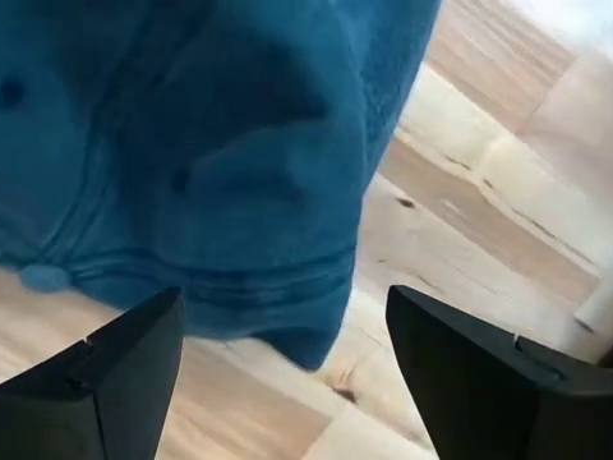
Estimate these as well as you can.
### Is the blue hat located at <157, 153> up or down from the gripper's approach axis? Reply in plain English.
For pointing at the blue hat located at <157, 153>, the required vertical shift in gripper coordinates is up.

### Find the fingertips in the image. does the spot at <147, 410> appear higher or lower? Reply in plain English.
The spot at <147, 410> is lower in the image.

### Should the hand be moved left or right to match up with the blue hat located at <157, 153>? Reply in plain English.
Horizontally, the blue hat located at <157, 153> is offset from the gripper to the left.

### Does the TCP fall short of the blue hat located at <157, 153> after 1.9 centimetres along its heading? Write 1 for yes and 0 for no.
1

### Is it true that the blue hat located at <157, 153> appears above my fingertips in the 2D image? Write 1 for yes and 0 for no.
1.

